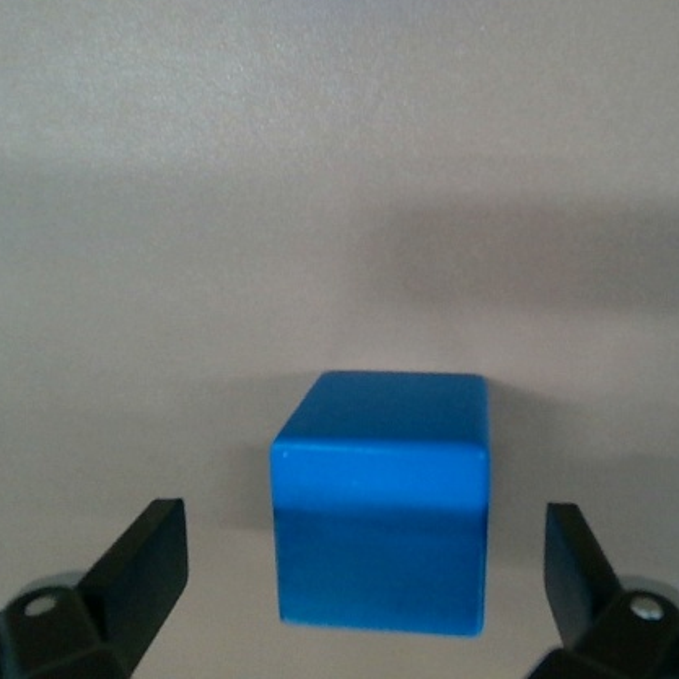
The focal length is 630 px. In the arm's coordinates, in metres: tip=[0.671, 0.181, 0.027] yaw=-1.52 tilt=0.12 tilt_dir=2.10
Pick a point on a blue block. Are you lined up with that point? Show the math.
Blue block: at (383, 499)
Where the gripper would land: (373, 520)
Error right in the image ≈ 0.007 m
Error up in the image ≈ 0.019 m
Image right, in the arm's axes = (cos(yaw), sin(yaw)) = (cos(-1.52), sin(-1.52)) = (0.051, -0.999)
Image up, in the arm's axes = (-sin(yaw), cos(yaw)) = (0.999, 0.051)
Move = error right * image right + error up * image up = 0.007 * (0.051, -0.999) + 0.019 * (0.999, 0.051) = (0.019, -0.006) m
Target = tip + move = (0.671, 0.181) + (0.019, -0.006) = (0.690, 0.175) m
Length of the move = sqrt(0.019^2 + (-0.006)^2) = 0.01992 m
Lined up (within 0.02 m)? 0.01992 < 0.02, so yes
